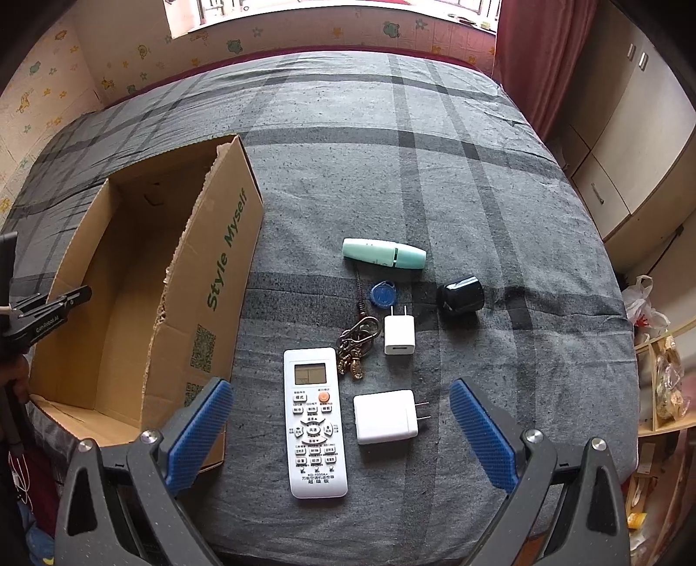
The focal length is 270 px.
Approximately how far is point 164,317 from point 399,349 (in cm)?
18.8

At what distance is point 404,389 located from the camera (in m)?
0.230

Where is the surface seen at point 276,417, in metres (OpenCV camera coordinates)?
(-0.058, 0.101, 0.216)

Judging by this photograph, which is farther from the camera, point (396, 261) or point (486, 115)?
point (486, 115)

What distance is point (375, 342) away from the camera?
0.821 ft

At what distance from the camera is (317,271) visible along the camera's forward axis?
27.4 centimetres

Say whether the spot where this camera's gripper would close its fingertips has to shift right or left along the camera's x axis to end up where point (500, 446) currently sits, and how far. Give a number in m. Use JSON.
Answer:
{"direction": "right", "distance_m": 0.051}

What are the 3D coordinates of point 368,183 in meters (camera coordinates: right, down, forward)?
(0.034, -0.156, 0.328)

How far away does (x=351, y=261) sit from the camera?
28.2 centimetres

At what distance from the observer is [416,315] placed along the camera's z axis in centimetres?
25.6

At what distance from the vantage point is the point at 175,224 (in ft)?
1.015

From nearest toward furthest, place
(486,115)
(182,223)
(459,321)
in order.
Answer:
(459,321) → (182,223) → (486,115)

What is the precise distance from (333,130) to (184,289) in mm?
374

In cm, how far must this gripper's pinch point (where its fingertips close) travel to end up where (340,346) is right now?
11.3

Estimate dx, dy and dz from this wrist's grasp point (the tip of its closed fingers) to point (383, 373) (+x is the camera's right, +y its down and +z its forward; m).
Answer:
(0.036, 0.028, 0.108)

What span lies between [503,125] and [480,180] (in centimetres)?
26.2

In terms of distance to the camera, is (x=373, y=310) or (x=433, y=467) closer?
(x=433, y=467)

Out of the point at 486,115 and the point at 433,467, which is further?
the point at 486,115

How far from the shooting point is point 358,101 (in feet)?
1.423

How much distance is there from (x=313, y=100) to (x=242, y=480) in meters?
0.632

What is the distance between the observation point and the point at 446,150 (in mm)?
365

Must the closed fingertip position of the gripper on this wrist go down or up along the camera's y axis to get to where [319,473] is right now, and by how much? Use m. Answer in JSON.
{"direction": "down", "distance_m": 0.100}

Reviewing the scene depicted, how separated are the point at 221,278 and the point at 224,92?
635mm

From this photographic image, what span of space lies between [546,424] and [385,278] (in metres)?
0.239

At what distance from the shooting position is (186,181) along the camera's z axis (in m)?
0.255

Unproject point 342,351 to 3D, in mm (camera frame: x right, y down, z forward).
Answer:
(-1, 44, 240)

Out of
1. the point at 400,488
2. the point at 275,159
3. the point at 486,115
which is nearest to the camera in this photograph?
the point at 400,488
